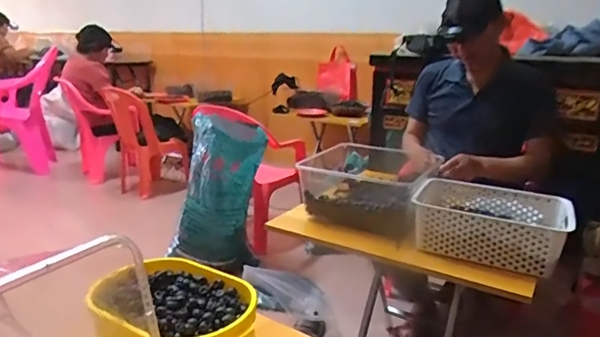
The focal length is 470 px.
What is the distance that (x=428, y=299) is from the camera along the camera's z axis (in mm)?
1601

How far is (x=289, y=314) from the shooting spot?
80.54 inches

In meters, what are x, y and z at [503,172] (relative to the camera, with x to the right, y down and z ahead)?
(0.708, 0.015, 1.618)

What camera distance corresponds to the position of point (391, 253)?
0.989 metres

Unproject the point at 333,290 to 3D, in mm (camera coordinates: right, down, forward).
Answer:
(147, 529, 2018)

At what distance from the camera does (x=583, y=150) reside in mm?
2020

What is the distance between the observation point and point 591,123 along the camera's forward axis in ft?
6.262

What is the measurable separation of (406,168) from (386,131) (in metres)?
0.552

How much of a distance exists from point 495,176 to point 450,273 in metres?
0.796

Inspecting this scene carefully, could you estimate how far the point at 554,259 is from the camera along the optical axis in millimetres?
903

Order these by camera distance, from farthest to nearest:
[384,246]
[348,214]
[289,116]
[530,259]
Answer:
[289,116] > [348,214] > [384,246] > [530,259]

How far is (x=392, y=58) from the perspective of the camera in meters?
1.986

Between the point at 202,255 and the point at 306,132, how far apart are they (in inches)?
48.59

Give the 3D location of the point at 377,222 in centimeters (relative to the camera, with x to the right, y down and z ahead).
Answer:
(18.7, 13.0, 111.3)

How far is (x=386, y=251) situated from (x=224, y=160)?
0.856 meters

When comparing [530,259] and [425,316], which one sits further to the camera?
[425,316]

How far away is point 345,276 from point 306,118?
3.553ft

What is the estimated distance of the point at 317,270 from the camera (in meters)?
2.012

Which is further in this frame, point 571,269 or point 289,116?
point 289,116

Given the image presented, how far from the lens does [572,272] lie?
1610 mm

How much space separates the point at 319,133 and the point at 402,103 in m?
0.906

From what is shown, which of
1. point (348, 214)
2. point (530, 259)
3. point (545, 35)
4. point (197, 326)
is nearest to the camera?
point (197, 326)

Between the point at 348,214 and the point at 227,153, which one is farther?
the point at 227,153
